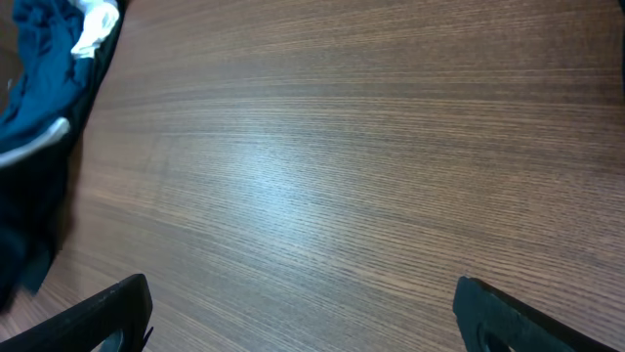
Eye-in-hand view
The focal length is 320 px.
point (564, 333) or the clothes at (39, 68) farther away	the clothes at (39, 68)
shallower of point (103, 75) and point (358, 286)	point (358, 286)
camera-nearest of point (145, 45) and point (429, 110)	point (429, 110)
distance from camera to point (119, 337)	8.0cm
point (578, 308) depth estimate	17.7cm
